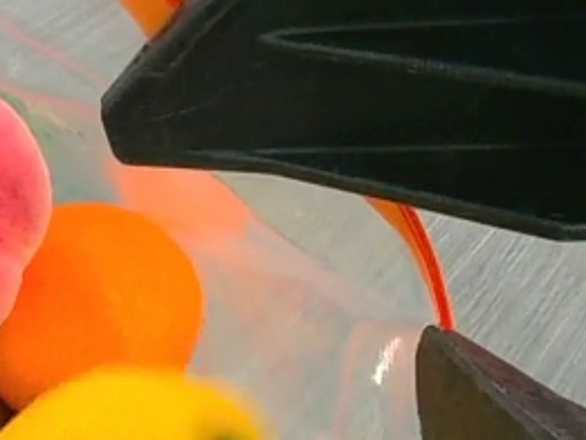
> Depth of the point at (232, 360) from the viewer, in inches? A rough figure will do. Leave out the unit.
17
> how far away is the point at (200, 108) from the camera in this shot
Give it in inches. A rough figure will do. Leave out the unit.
5
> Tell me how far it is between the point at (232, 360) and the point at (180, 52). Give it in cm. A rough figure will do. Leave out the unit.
31
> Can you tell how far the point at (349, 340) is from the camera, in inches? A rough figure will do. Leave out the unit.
18
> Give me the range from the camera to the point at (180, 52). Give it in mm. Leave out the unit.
131
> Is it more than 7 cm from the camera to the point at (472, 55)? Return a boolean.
True
